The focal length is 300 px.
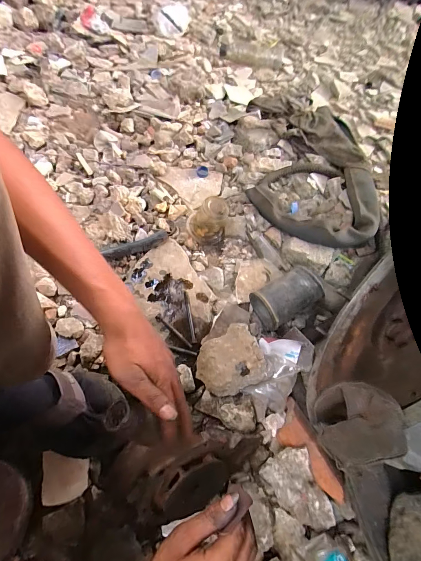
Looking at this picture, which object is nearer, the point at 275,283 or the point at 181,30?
the point at 275,283

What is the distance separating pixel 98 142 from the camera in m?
0.741

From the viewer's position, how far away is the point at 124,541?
39.5 centimetres

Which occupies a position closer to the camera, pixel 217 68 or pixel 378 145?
pixel 378 145

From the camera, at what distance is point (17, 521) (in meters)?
0.373

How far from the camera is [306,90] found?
2.874 ft

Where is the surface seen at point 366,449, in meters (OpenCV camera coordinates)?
(0.120, 0.130, 0.230)

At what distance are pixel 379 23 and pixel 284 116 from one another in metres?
0.630

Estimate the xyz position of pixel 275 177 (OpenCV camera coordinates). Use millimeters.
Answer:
(157, -246, 718)

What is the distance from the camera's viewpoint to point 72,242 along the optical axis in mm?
296

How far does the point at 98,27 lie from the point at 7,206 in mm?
974

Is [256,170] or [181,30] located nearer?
[256,170]

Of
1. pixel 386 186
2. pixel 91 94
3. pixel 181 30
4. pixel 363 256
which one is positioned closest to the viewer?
pixel 363 256

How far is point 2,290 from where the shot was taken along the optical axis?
0.256m

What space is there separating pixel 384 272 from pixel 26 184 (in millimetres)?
487

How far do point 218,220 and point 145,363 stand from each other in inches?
14.48

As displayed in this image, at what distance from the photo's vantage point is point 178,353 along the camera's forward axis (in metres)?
0.526

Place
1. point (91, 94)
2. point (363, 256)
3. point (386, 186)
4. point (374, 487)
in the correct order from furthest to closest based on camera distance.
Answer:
1. point (91, 94)
2. point (386, 186)
3. point (363, 256)
4. point (374, 487)

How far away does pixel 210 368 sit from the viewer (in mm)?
504

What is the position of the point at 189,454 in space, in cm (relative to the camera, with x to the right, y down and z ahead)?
(-2.6, 22.1, 38.0)

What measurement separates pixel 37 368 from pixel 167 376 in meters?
0.152

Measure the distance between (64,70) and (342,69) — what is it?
817mm

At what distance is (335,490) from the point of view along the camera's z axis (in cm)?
41.7
